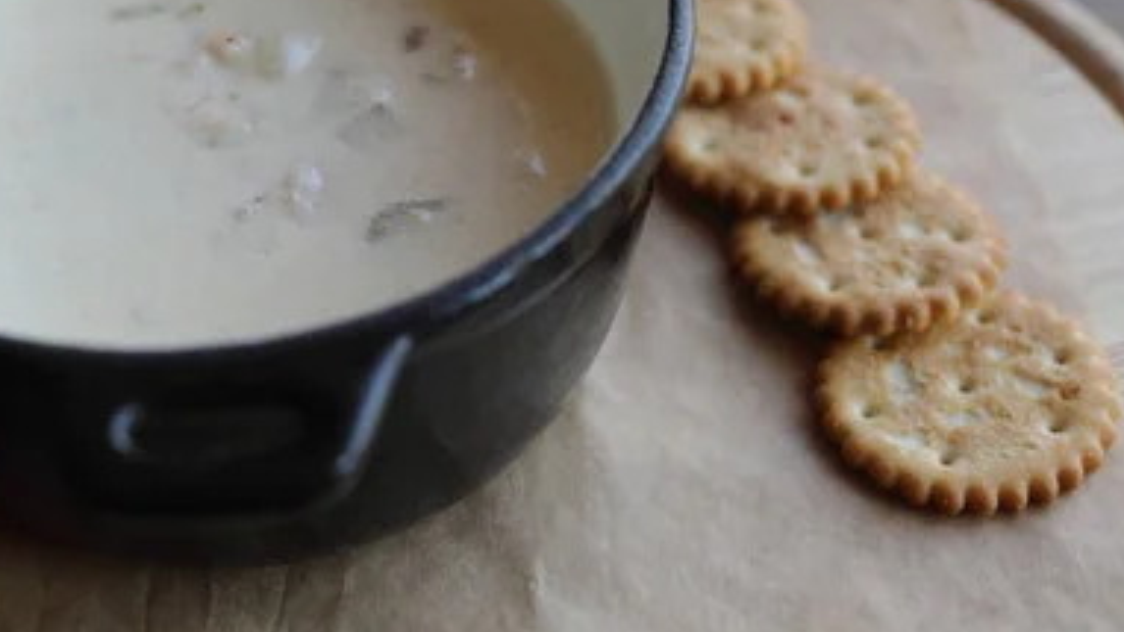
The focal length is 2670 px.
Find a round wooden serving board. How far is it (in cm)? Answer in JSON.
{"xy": [1116, 248], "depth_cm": 46.7}
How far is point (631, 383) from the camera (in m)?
0.437
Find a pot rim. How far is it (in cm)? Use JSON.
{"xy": [269, 345], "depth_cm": 35.1}
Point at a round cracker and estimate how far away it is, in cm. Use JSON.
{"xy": [975, 407], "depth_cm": 42.8}
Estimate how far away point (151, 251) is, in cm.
41.5
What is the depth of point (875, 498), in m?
0.415
